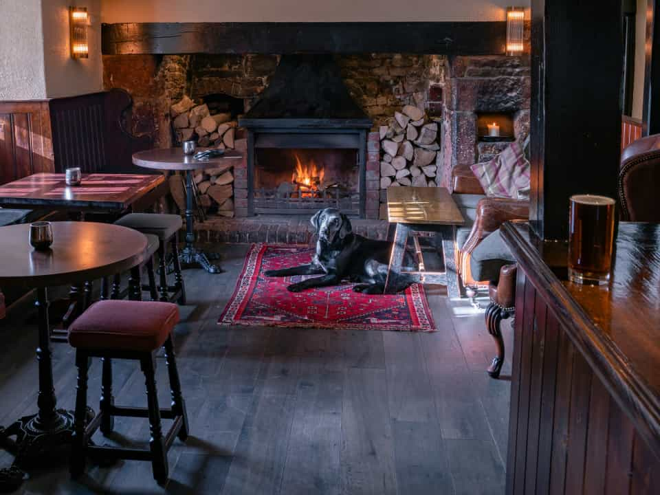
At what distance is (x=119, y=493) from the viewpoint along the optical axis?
2555mm

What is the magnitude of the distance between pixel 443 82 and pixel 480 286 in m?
2.10

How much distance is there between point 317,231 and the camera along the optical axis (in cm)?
499

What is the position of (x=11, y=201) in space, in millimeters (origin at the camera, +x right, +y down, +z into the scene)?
(-1646, -240, 3963)

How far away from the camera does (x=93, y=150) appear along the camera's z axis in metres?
5.77

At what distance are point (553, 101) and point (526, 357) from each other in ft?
2.11

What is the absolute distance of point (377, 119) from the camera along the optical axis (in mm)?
6383

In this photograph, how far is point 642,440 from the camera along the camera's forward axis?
3.85 ft

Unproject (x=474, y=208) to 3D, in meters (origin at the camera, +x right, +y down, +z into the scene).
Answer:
(0.94, -0.25, 4.98)

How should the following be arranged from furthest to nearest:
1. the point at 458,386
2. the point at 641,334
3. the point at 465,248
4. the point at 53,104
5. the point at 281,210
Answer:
the point at 281,210 > the point at 53,104 > the point at 465,248 > the point at 458,386 > the point at 641,334

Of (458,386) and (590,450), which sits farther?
(458,386)

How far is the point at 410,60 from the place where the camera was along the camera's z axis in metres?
6.34

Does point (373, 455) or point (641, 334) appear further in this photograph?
point (373, 455)

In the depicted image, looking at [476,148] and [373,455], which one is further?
[476,148]

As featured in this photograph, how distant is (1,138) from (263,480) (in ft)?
11.2

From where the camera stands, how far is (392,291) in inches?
186

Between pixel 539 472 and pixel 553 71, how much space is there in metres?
0.96

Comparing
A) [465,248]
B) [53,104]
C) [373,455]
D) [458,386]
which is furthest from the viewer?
[53,104]

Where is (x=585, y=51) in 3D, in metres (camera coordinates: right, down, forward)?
(0.61, -0.47, 1.84)

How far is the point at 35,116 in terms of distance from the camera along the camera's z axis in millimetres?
5027

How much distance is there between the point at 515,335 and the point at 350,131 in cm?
412

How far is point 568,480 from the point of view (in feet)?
5.11

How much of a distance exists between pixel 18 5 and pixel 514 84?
340 centimetres
